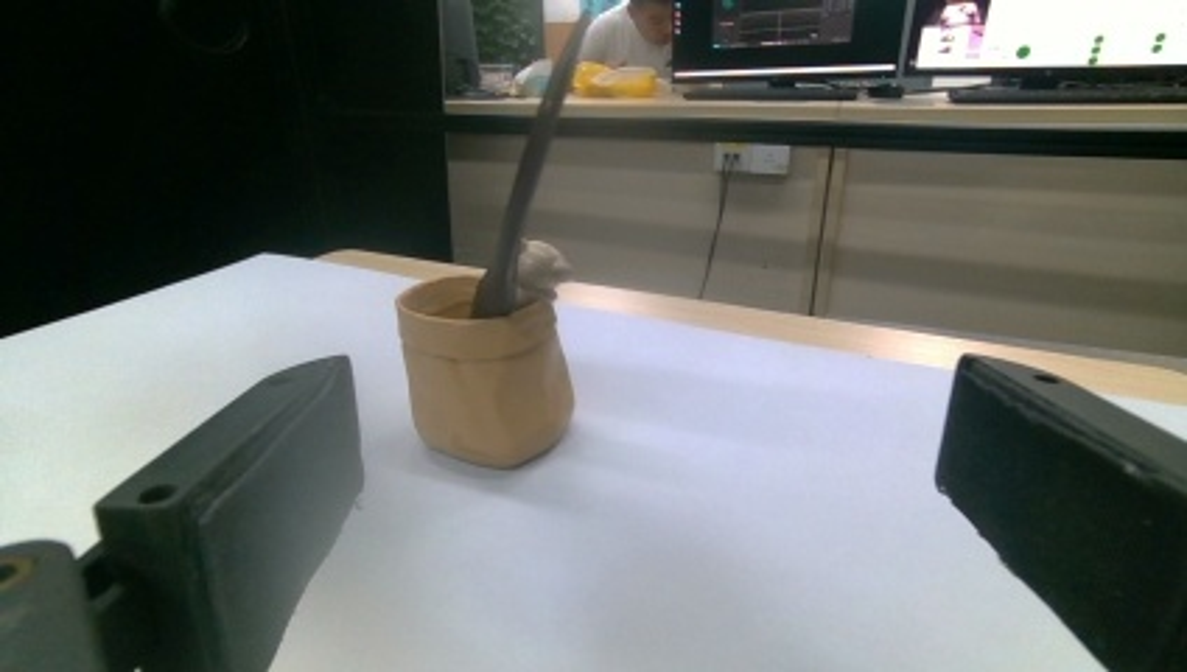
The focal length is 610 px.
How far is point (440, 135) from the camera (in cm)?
137.7
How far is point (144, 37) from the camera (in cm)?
121.9
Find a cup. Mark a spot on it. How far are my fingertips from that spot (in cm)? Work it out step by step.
Where the fingertips would meet: pixel (640, 370), depth ≈ 11.2 cm
Cup: pixel (488, 371), depth ≈ 27.5 cm
Ahead = object depth - fingertip depth = 27.5 - 11.2 = 16.3 cm
Right of the fingertips ≈ -5.6 cm
Down from the fingertips ≈ 1.0 cm
Distance = √(ahead² + right² + down²) = √(16.3² + (-5.6)² + 1.0²) = 17.3 cm
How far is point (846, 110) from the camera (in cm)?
107.5
